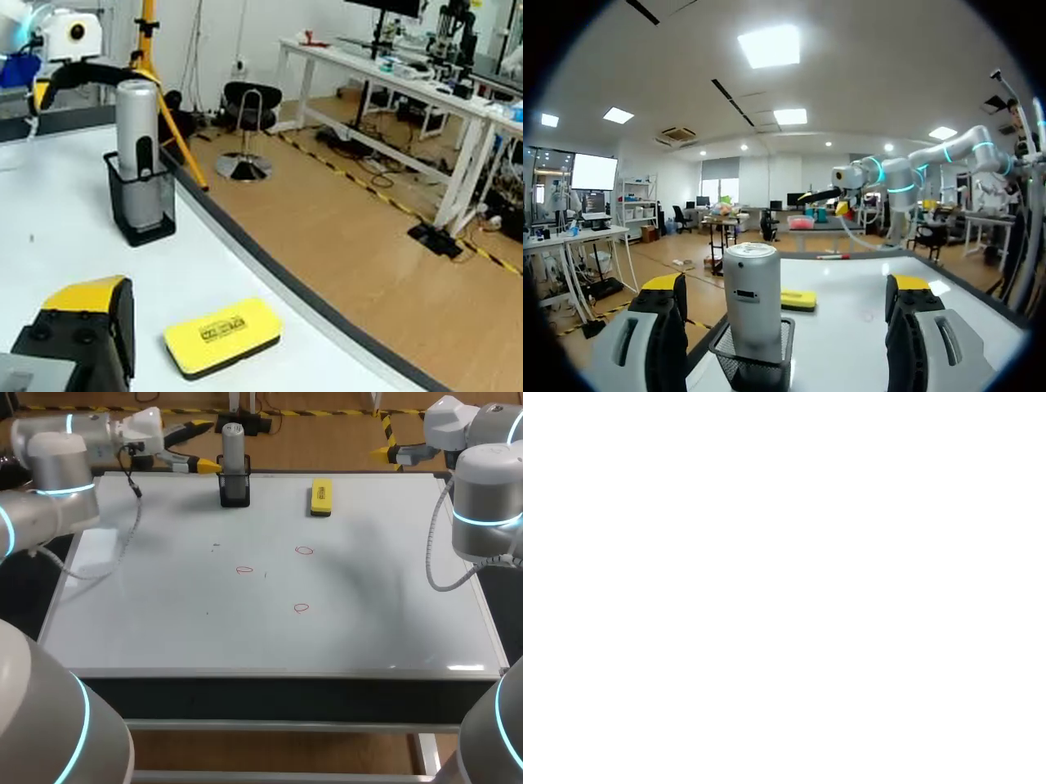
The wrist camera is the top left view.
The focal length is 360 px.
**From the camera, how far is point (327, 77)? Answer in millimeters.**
3716 mm.

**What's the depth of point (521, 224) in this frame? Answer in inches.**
71.9 in.

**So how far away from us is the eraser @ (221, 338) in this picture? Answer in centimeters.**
31.6 cm.

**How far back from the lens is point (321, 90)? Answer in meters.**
3.775 m.

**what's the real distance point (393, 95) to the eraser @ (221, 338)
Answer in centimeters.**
386.5 cm.

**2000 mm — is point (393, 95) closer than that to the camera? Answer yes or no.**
No.

